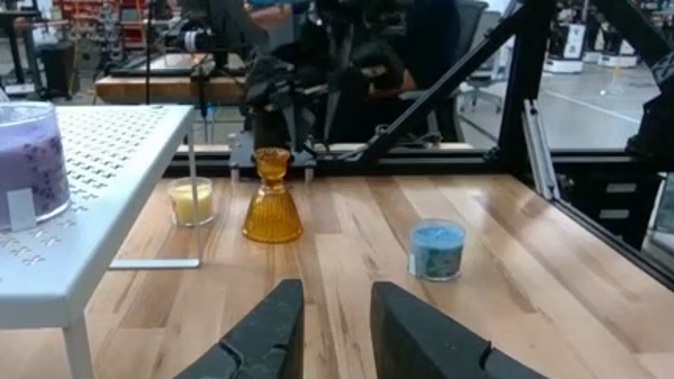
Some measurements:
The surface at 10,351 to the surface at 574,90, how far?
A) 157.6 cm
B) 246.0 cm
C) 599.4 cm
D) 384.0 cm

D) 384.0 cm

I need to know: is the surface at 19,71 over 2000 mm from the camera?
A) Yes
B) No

A) Yes

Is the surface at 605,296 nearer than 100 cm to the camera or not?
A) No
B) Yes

B) Yes

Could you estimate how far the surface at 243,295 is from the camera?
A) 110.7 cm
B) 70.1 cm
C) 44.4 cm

C) 44.4 cm

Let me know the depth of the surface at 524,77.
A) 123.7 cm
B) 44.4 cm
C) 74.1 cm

C) 74.1 cm

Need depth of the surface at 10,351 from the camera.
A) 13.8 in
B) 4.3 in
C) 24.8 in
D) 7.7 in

A) 13.8 in

